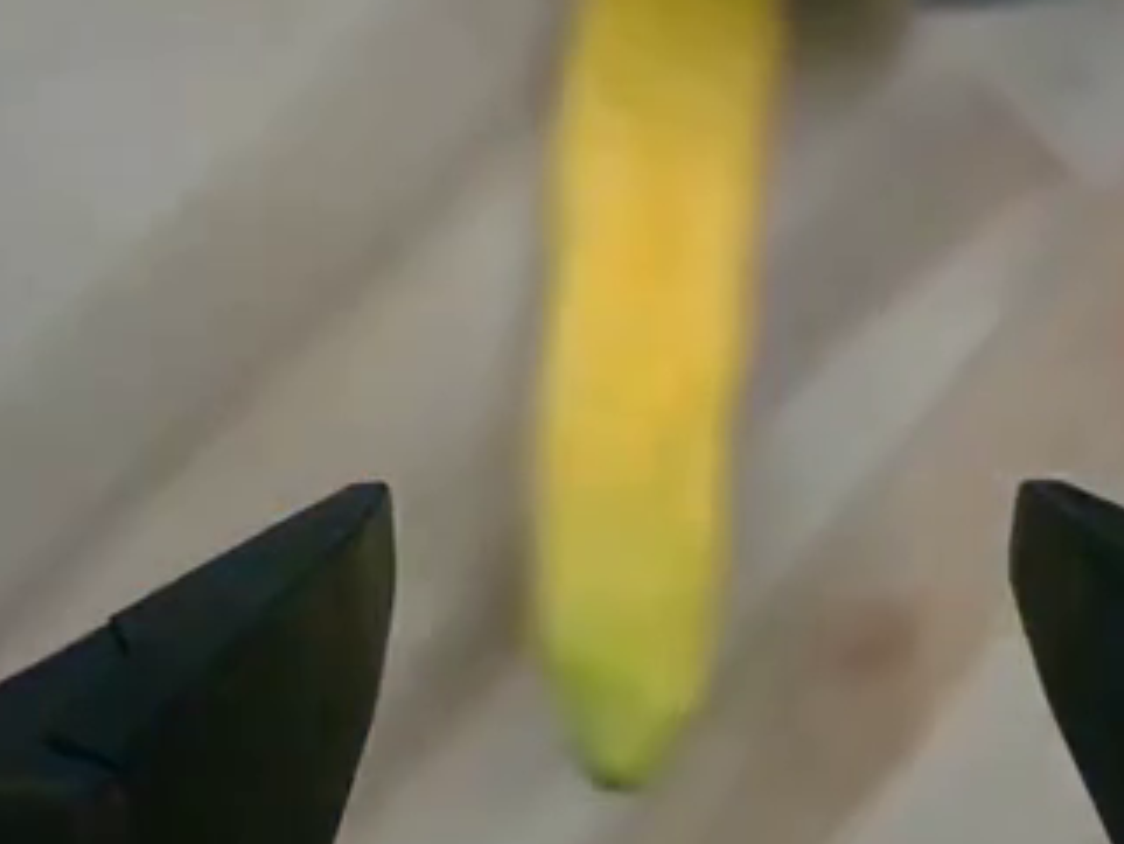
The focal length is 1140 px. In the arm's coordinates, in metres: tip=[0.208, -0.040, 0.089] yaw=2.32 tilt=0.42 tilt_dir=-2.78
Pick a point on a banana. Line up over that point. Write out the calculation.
Banana: pixel (681, 15)
Where the gripper would land: (581, 454)
Offset right in the picture ≈ 0.016 m
Offset up in the picture ≈ 0.076 m
Picture right, in the arm's axes = (cos(yaw), sin(yaw)) = (cos(2.32), sin(2.32)) = (-0.681, 0.732)
Picture up, in the arm's axes = (-sin(yaw), cos(yaw)) = (-0.732, -0.681)
Move = offset right × picture right + offset up × picture up = 0.016 × (-0.681, 0.732) + 0.076 × (-0.732, -0.681) = (-0.067, -0.040) m
Target = tip + move = (0.208, -0.040) + (-0.067, -0.040) = (0.141, -0.080) m
Distance to move = √((-0.067)² + (-0.040)²) = 0.078 m
Lined up before moving (within 0.02 m)? 0.078 ≥ 0.02, so no
